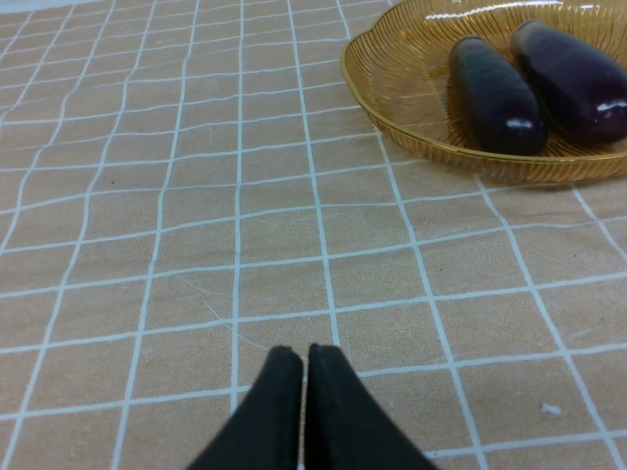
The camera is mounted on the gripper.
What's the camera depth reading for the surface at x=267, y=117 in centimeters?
44.2
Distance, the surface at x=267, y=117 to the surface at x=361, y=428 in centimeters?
37.9
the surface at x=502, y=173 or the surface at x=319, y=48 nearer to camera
surface at x=502, y=173
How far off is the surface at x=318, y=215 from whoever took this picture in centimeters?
34.8
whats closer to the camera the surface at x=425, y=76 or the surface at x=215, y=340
surface at x=215, y=340
